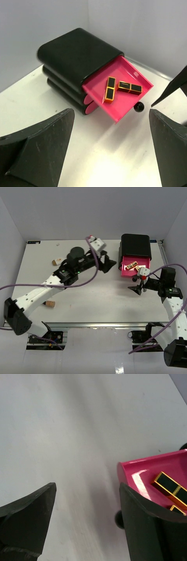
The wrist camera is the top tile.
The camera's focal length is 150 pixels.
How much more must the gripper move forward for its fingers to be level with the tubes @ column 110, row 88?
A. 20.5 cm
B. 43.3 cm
A
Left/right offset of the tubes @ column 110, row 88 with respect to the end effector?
Left by 1.4 cm
